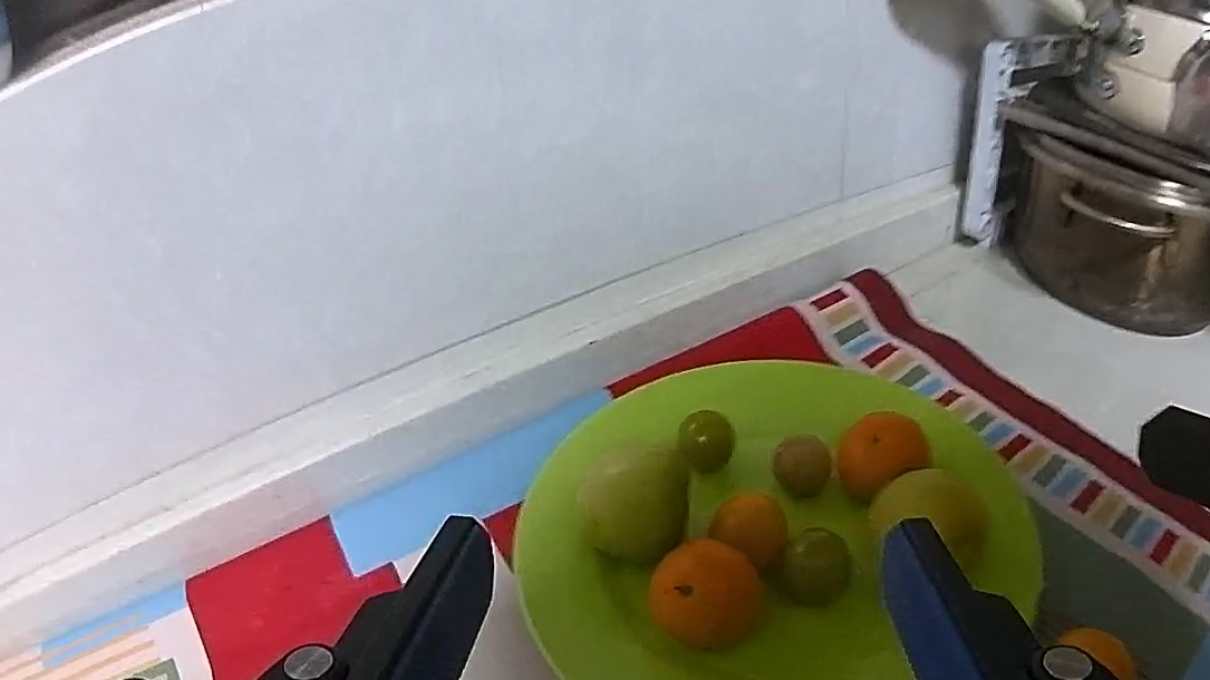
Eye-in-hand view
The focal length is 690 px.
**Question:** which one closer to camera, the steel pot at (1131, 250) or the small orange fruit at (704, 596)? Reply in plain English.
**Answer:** Comparing the steel pot at (1131, 250) and the small orange fruit at (704, 596), the smaller distance from the camera belongs to the small orange fruit.

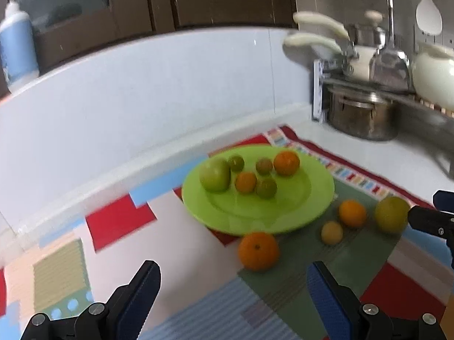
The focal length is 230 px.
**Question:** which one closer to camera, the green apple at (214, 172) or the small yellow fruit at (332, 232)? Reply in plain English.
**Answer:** Comparing the green apple at (214, 172) and the small yellow fruit at (332, 232), the smaller distance from the camera belongs to the small yellow fruit.

